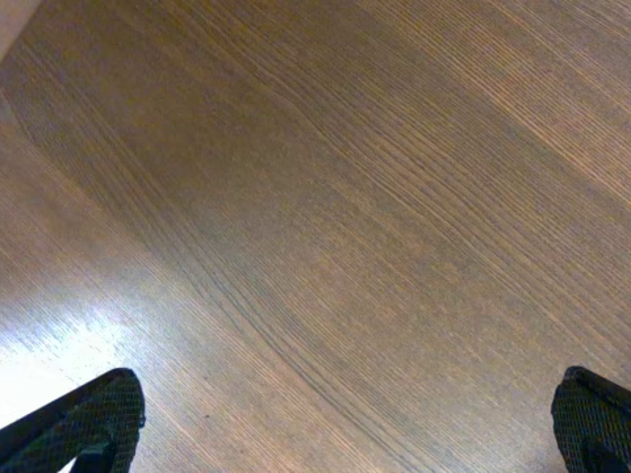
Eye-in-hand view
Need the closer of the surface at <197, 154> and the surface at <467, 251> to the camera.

Looks like the surface at <467, 251>.

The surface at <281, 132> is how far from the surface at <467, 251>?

Roughly 18 cm in a straight line.

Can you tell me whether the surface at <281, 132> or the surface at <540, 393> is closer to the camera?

I'd say the surface at <540, 393>.

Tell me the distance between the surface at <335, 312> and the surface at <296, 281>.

Around 4 cm, point to point.

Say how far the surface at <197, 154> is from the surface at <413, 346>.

It's about 24 cm.

